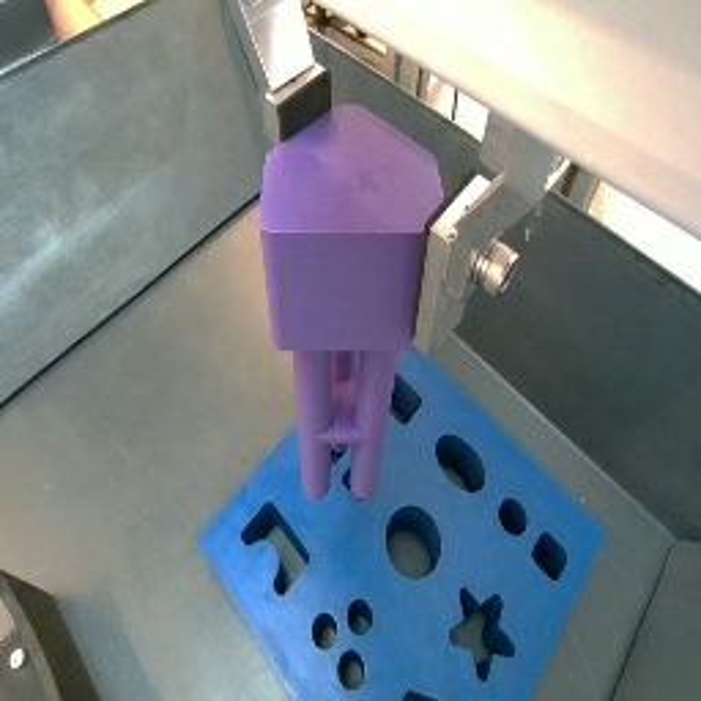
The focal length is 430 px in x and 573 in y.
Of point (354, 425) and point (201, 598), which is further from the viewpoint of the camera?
point (201, 598)

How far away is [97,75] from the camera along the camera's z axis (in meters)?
0.463

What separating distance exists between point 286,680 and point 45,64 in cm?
49.1

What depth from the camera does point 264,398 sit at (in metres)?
0.447

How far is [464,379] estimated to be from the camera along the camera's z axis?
0.460 metres

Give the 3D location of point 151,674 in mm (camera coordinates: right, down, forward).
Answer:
(-153, 195, 339)

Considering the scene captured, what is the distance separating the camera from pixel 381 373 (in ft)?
0.542

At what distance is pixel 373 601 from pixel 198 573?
15.9 centimetres

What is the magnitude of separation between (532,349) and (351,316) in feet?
1.112

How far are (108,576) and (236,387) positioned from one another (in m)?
0.172

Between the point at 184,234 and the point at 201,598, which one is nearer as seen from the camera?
the point at 201,598

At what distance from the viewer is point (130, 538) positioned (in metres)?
0.385

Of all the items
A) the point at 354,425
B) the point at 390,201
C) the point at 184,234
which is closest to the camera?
the point at 390,201

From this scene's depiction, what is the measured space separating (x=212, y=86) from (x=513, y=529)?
20.19 inches

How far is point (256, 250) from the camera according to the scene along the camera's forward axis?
53.8 centimetres

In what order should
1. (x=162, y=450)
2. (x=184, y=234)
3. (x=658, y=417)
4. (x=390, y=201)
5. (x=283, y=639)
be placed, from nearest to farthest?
(x=390, y=201), (x=283, y=639), (x=658, y=417), (x=162, y=450), (x=184, y=234)

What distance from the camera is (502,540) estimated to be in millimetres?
335

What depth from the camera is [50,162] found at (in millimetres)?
445

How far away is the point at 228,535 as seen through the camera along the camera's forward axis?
337 millimetres

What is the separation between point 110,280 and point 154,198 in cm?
8.9

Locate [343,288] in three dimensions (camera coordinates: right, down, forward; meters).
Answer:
(0.000, -0.014, 0.131)

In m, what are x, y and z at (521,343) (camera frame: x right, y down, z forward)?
(0.180, -0.005, 0.429)

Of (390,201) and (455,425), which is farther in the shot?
(455,425)
